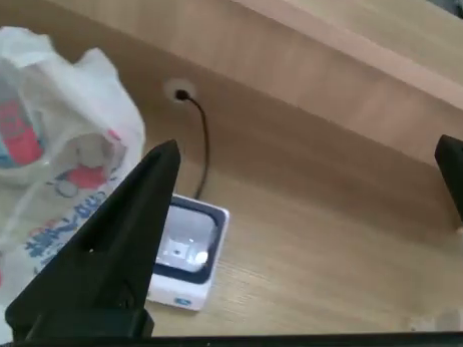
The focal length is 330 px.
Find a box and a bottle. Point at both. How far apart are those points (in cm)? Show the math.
Box: pixel (195, 227), depth ≈ 39.8 cm
Bottle: pixel (2, 124), depth ≈ 31.2 cm
Difference in the image plane ≈ 20.1 cm
Depth difference = 39.8 - 31.2 = 8.6 cm
Total distance = √(difference in the image plane² + depth difference²) = √(20.1² + 8.6²) = 21.9 cm
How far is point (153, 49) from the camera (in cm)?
57.0
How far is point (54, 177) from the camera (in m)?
0.422
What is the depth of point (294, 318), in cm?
45.3
